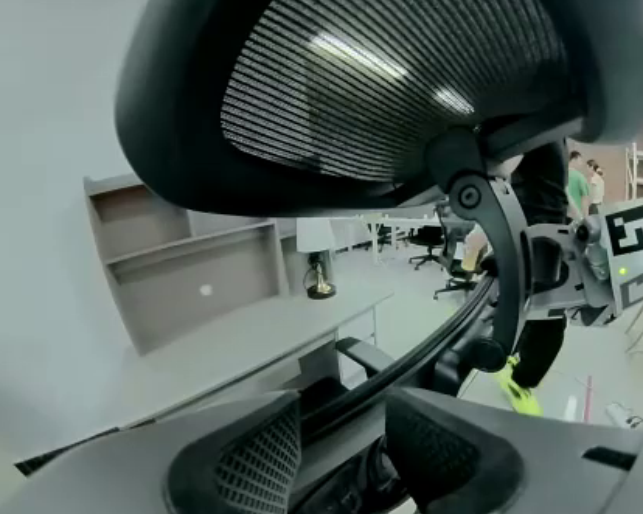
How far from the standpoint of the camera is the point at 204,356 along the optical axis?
666mm

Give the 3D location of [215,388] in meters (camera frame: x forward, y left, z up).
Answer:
(0.534, 0.285, -0.339)

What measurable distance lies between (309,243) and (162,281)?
59.0cm

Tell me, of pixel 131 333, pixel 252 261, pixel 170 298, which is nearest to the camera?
pixel 131 333

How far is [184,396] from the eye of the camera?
49.4 cm

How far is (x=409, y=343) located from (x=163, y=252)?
1659mm

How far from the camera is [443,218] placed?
6.713ft

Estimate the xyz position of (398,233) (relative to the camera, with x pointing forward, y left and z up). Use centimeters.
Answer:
(401.3, -135.6, 42.9)

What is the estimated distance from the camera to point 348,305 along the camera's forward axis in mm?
900

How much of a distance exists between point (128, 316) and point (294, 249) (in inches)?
27.67

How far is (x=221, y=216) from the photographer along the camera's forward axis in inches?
33.81

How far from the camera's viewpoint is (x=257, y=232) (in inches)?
38.82

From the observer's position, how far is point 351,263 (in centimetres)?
388.1

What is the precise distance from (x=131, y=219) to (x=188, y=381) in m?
0.575

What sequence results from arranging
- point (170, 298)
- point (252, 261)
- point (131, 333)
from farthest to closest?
point (252, 261), point (170, 298), point (131, 333)

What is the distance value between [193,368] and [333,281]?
70.3cm

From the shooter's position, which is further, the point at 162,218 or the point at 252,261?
the point at 252,261

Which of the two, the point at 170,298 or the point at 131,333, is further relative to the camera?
the point at 170,298

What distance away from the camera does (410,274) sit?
306.0cm

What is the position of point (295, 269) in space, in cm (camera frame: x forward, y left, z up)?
(105.3, 11.6, -5.5)

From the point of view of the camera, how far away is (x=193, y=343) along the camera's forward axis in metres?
0.745

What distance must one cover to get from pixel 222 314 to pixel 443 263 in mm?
1991

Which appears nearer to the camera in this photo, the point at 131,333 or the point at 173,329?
the point at 131,333
